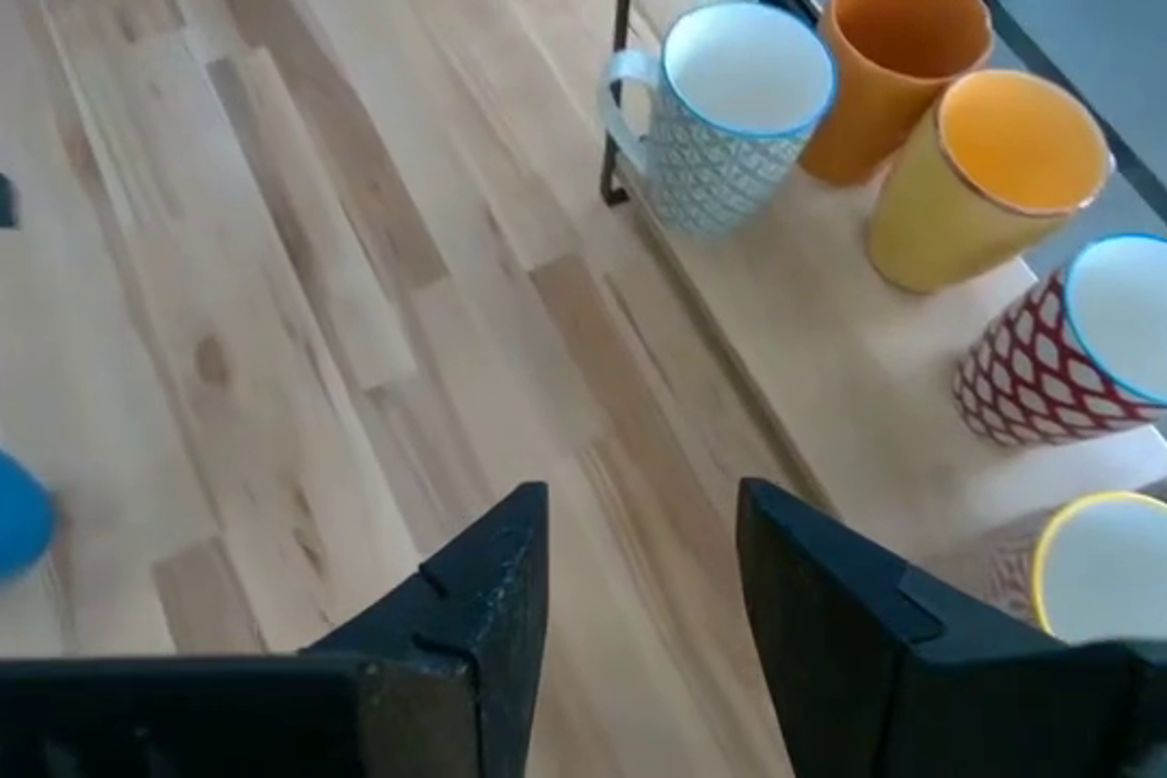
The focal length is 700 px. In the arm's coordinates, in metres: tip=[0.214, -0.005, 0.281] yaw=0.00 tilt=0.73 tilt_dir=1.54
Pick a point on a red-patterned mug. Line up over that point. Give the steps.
Red-patterned mug: at (1118, 346)
Going straight down, the gripper lands at: (583, 616)
Error right in the image ≈ 0.221 m
Error up in the image ≈ 0.102 m
Image right, in the arm's axes = (cos(yaw), sin(yaw)) = (cos(0.00), sin(0.00)) = (1.000, 0.000)
Image up, in the arm's axes = (-sin(yaw), cos(yaw)) = (0.000, 1.000)
Move = error right × image right + error up × image up = 0.221 × (1.000, 0.000) + 0.102 × (0.000, 1.000) = (0.221, 0.102) m
New position = tip + move = (0.214, -0.005) + (0.221, 0.102) = (0.435, 0.097) m
Length of the move = √(0.221² + 0.102²) = 0.243 m
Already lined up (within 0.02 m)? 0.243 ≥ 0.02, so no
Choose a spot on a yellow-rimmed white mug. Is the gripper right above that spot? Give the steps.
Yellow-rimmed white mug: at (1103, 569)
Going straight down, the gripper lands at: (583, 616)
Error right in the image ≈ 0.189 m
Error up in the image ≈ 0.010 m
Image right, in the arm's axes = (cos(yaw), sin(yaw)) = (cos(0.00), sin(0.00)) = (1.000, 0.000)
Image up, in the arm's axes = (-sin(yaw), cos(yaw)) = (0.000, 1.000)
Move = error right × image right + error up × image up = 0.189 × (1.000, 0.000) + 0.010 × (0.000, 1.000) = (0.189, 0.010) m
New position = tip + move = (0.214, -0.005) + (0.189, 0.010) = (0.403, 0.005) m
Length of the move = √(0.189² + 0.010²) = 0.189 m
Lined up (within 0.02 m)? 0.189 ≥ 0.02, so no
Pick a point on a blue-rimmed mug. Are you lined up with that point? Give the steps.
Blue-rimmed mug: at (738, 78)
Going straight down, the gripper lands at: (583, 616)
Error right in the image ≈ 0.071 m
Error up in the image ≈ 0.249 m
Image right, in the arm's axes = (cos(yaw), sin(yaw)) = (cos(0.00), sin(0.00)) = (1.000, 0.000)
Image up, in the arm's axes = (-sin(yaw), cos(yaw)) = (0.000, 1.000)
Move = error right × image right + error up × image up = 0.071 × (1.000, 0.000) + 0.249 × (0.000, 1.000) = (0.071, 0.249) m
New position = tip + move = (0.214, -0.005) + (0.071, 0.249) = (0.285, 0.244) m
Length of the move = √(0.071² + 0.249²) = 0.259 m
Lined up (within 0.02 m)? 0.259 ≥ 0.02, so no
